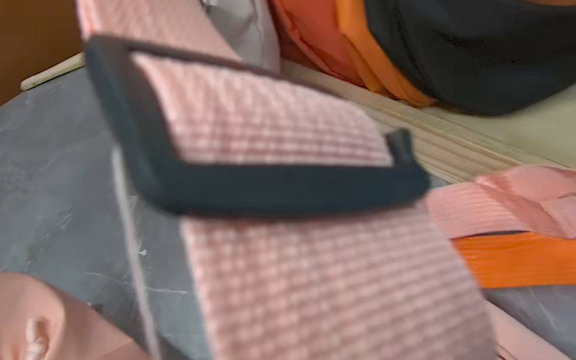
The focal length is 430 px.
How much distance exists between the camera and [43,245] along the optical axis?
437 mm

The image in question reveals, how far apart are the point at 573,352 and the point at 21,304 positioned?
0.388m

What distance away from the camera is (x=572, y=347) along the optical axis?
30.0 centimetres

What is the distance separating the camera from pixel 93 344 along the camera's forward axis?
320mm

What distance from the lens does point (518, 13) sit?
0.978 feet

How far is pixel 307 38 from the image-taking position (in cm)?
44.0

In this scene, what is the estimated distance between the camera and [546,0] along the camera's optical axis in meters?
0.348

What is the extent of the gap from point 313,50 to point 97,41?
416 millimetres

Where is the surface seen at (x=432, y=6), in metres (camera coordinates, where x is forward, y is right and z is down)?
(0.314, 0.107, -0.122)

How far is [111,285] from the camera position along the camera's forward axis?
1.291 feet

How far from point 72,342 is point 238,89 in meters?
0.317

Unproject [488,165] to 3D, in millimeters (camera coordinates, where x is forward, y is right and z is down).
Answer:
(371, 170, -14)

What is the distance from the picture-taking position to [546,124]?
42.5 centimetres

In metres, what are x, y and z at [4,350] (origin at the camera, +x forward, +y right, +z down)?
(0.312, -0.204, 0.113)

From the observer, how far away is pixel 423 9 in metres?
0.316
